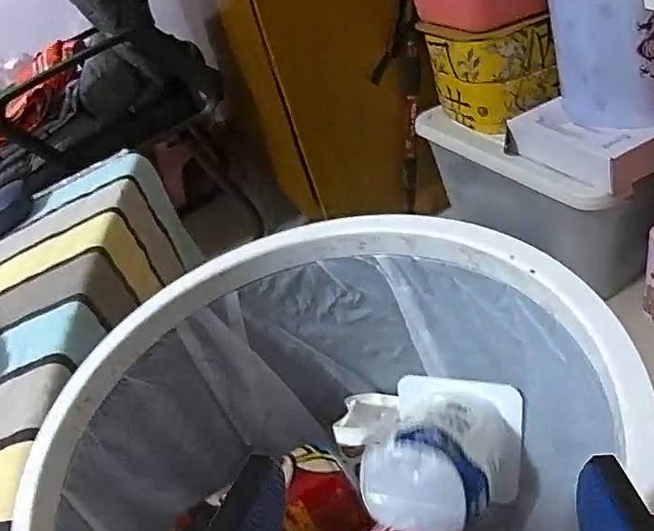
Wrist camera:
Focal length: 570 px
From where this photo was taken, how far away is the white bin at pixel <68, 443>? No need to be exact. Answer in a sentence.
The white bin at pixel <68, 443> lies at roughly 22 cm from the camera.
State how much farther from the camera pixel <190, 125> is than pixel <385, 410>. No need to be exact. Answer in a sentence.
Along the viewing axis, pixel <190, 125> lies beyond pixel <385, 410> by 66 cm.
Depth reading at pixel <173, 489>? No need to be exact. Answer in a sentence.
The z-distance from the camera to pixel <173, 489> is 26 cm.
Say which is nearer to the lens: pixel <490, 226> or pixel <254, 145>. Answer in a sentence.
Between pixel <490, 226> and pixel <254, 145>, the one closer to the camera is pixel <490, 226>.
